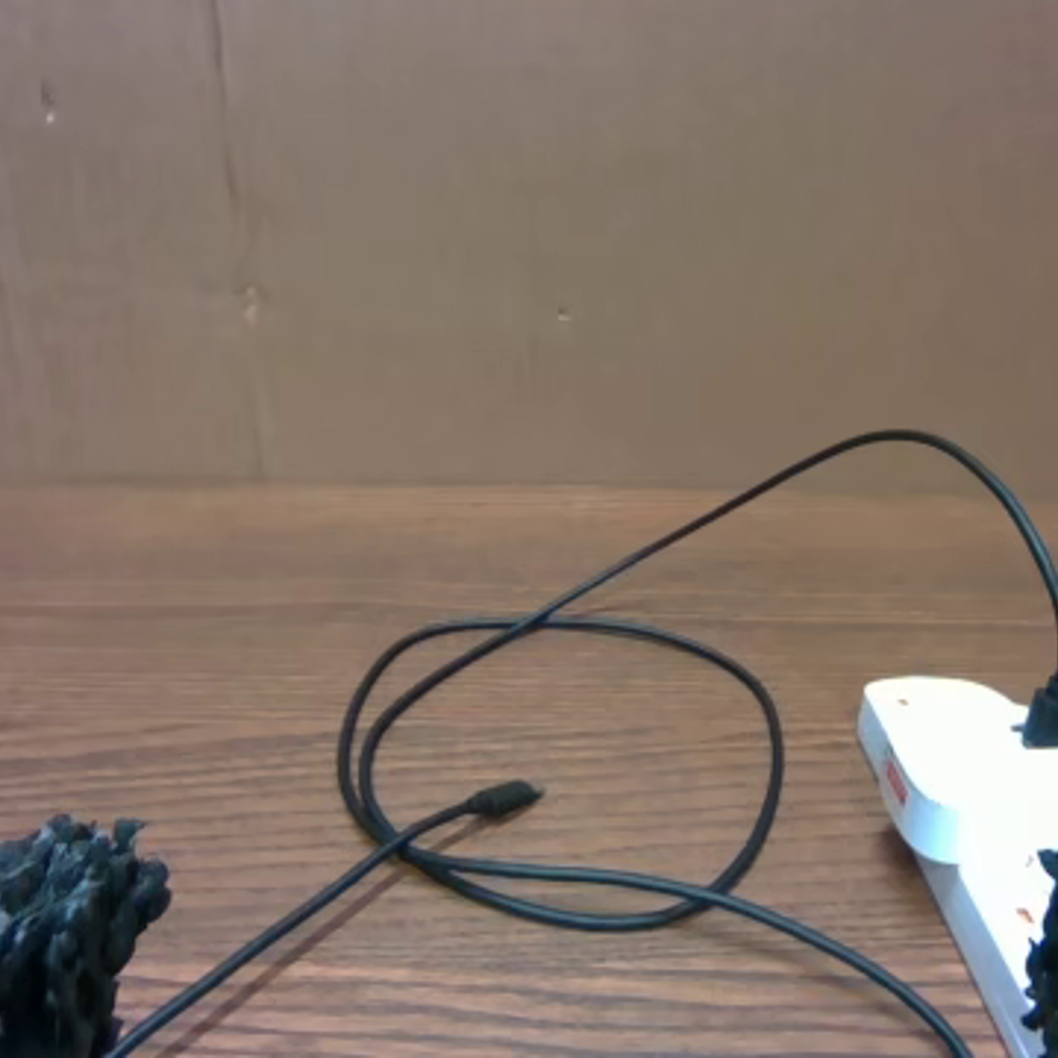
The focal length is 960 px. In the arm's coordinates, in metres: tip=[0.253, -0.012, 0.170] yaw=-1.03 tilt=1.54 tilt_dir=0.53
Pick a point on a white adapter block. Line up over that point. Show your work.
White adapter block: pixel (980, 794)
Where the gripper would land: below the image
Gap right in the image ≈ 0.124 m
Gap up in the image ≈ 0.160 m
Image right, in the arm's axes = (cos(yaw), sin(yaw)) = (cos(-1.03), sin(-1.03)) = (0.515, -0.857)
Image up, in the arm's axes = (-sin(yaw), cos(yaw)) = (0.857, 0.515)
Move = gap right × image right + gap up × image up = 0.124 × (0.515, -0.857) + 0.160 × (0.857, 0.515) = (0.201, -0.024) m
Goal = tip + move = (0.253, -0.012) + (0.201, -0.024) = (0.454, -0.036) m
Distance to move = √(0.201² + (-0.024)²) = 0.202 m
Lined up before the move (within 0.02 m)? 0.202 ≥ 0.02, so no
